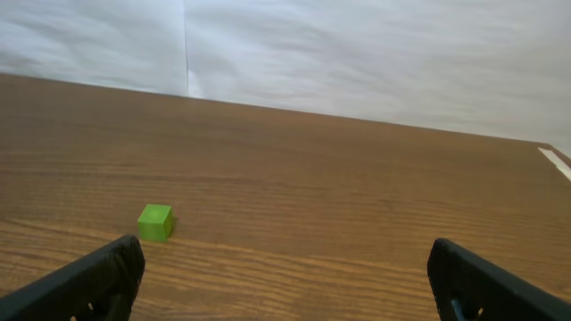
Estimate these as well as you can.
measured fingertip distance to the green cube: 0.245 m
